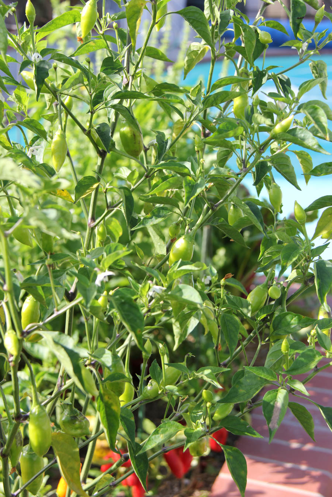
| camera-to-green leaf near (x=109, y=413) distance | 537 millimeters |
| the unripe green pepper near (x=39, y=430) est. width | 16 millimeters |
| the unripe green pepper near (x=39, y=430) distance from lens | 516 millimeters |
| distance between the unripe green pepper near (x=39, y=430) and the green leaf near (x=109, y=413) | 52 millimeters |
